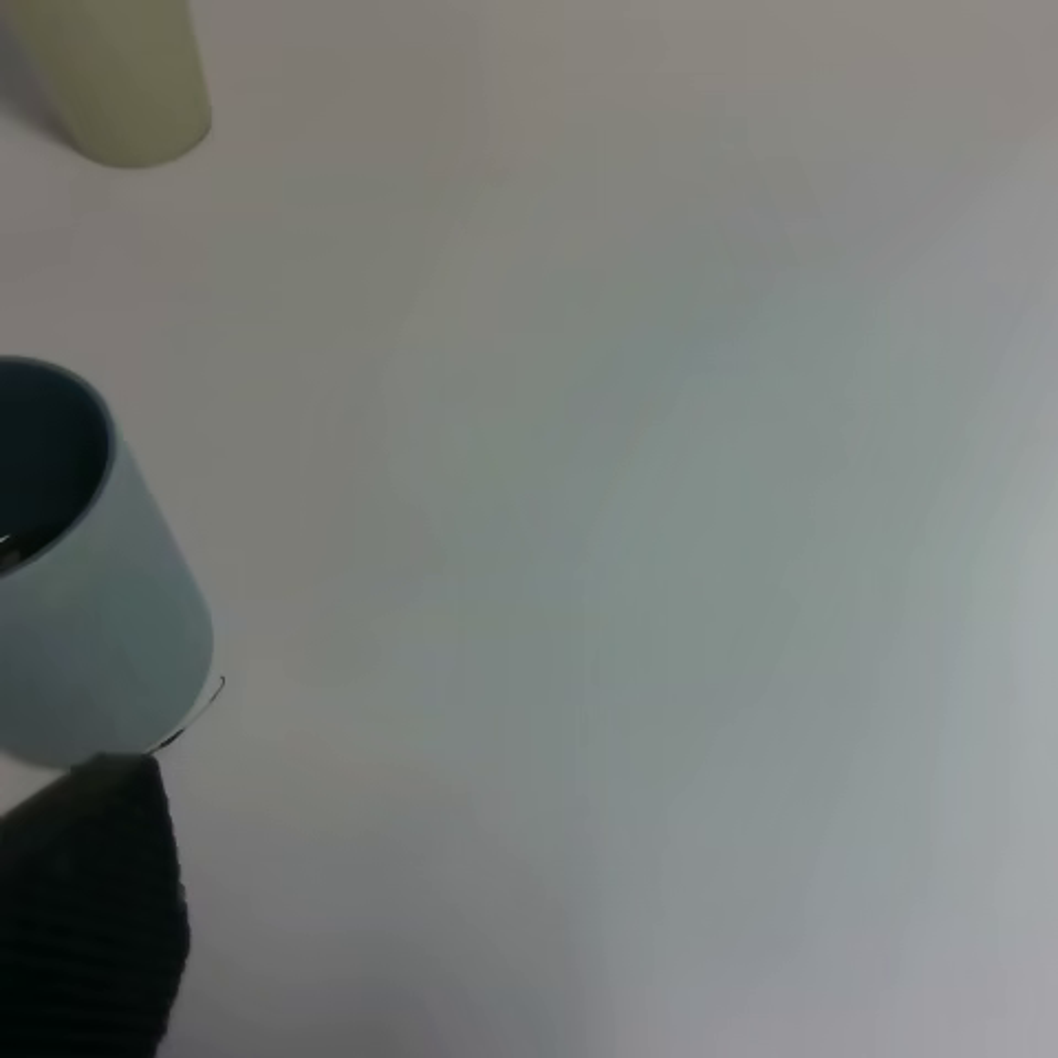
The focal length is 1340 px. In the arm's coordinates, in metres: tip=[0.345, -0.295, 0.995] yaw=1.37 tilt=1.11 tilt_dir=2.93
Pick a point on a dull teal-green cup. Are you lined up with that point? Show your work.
Dull teal-green cup: at (78, 598)
Going straight down, the gripper lands: below the image
Gap right in the image: about -0.114 m
Gap up in the image: about 0.101 m
Image right, in the arm's axes = (cos(yaw), sin(yaw)) = (cos(1.37), sin(1.37)) = (0.199, 0.980)
Image up, in the arm's axes = (-sin(yaw), cos(yaw)) = (-0.980, 0.199)
Move = gap right * image right + gap up * image up = -0.114 * (0.199, 0.980) + 0.101 * (-0.980, 0.199) = (-0.122, -0.092) m
Goal = tip + move = (0.345, -0.295) + (-0.122, -0.092) = (0.223, -0.387) m
Distance to move = sqrt((-0.122)^2 + (-0.092)^2) = 0.153 m
Lined up (within 0.02 m)? 0.153 >= 0.02, so no
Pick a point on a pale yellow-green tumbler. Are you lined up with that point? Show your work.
Pale yellow-green tumbler: at (111, 76)
Going straight down, the gripper lands: below the image
Gap right in the image: about -0.170 m
Gap up in the image: about 0.315 m
Image right, in the arm's axes = (cos(yaw), sin(yaw)) = (cos(1.37), sin(1.37)) = (0.199, 0.980)
Image up, in the arm's axes = (-sin(yaw), cos(yaw)) = (-0.980, 0.199)
Move = gap right * image right + gap up * image up = -0.170 * (0.199, 0.980) + 0.315 * (-0.980, 0.199) = (-0.343, -0.104) m
Goal = tip + move = (0.345, -0.295) + (-0.343, -0.104) = (0.002, -0.399) m
Distance to move = sqrt((-0.343)^2 + (-0.104)^2) = 0.358 m
Lined up (within 0.02 m)? 0.358 >= 0.02, so no
